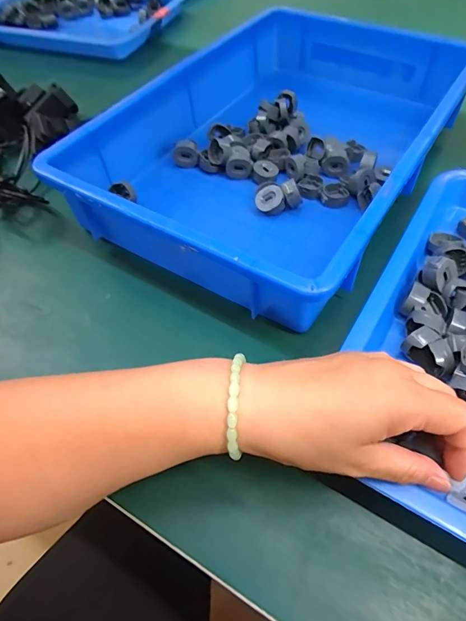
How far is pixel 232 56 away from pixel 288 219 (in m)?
0.257

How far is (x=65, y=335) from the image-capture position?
1.110 ft

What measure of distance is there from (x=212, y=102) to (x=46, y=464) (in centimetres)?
46.5

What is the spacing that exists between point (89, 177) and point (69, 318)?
141mm

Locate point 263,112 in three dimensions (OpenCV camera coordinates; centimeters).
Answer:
(3.5, -22.6, 45.7)

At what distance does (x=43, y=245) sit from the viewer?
403mm

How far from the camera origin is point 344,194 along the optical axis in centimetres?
41.1

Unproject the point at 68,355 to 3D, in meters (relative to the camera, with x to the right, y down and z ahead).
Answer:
(-0.133, 0.037, 0.327)

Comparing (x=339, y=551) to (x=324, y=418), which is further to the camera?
(x=339, y=551)

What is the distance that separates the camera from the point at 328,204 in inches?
15.91

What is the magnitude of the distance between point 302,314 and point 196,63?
0.336m

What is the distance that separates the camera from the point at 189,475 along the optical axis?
25.6cm

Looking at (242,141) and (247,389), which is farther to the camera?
(242,141)

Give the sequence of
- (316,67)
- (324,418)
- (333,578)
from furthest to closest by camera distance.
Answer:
(316,67)
(333,578)
(324,418)

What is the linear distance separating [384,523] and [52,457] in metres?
0.199

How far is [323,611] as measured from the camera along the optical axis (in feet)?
0.708

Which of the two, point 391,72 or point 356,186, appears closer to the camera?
point 356,186

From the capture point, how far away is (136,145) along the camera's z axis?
1.401 ft

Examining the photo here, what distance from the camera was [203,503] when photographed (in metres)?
0.248

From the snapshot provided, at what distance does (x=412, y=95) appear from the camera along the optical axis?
0.513 meters

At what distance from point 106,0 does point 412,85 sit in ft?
1.845

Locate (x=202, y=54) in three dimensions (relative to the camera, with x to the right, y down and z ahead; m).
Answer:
(-0.034, -0.293, 0.460)

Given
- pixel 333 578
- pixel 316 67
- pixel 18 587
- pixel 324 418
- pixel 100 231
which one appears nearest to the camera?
pixel 324 418
